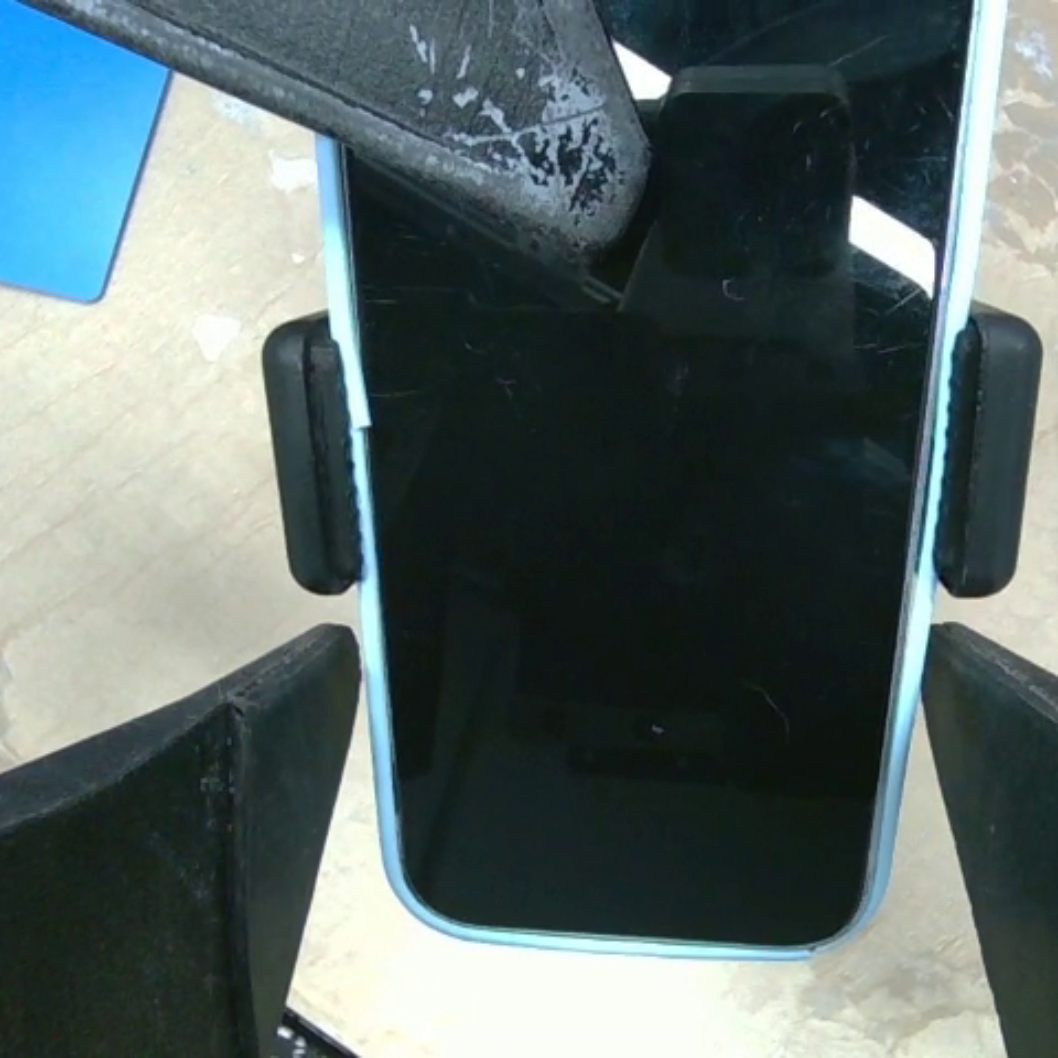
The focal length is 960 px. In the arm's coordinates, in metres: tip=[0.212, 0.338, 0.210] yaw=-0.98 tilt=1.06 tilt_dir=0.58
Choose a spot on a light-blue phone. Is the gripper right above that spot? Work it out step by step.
Light-blue phone: at (646, 552)
Spot straight below the gripper: (637, 642)
Error right in the image ≈ 0.000 m
Error up in the image ≈ 0.011 m
Image right, in the arm's axes = (cos(yaw), sin(yaw)) = (cos(-0.98), sin(-0.98)) = (0.557, -0.830)
Image up, in the arm's axes = (-sin(yaw), cos(yaw)) = (0.830, 0.557)
Move = error right * image right + error up * image up = 0.000 * (0.557, -0.830) + 0.011 * (0.830, 0.557) = (0.009, 0.006) m
Target = tip + move = (0.212, 0.338) + (0.009, 0.006) = (0.221, 0.344) m
Distance to move = sqrt(0.009^2 + 0.006^2) = 0.011 m
Lined up (within 0.02 m)? 0.011 < 0.02, so yes
